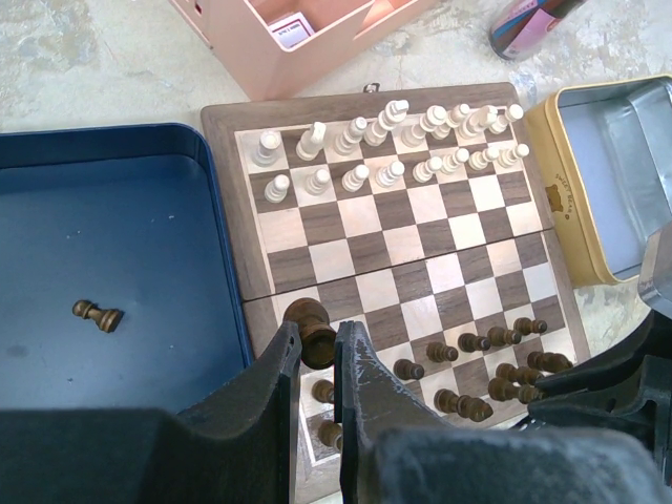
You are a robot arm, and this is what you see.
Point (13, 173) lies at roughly 30.1cm from the camera.
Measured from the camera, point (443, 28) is 43.6cm away.
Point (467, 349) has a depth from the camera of 35.3cm.
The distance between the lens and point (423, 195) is 36.8cm.
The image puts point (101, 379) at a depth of 29.7cm.
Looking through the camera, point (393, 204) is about 35.8cm away.
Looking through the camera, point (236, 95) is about 36.0cm away.
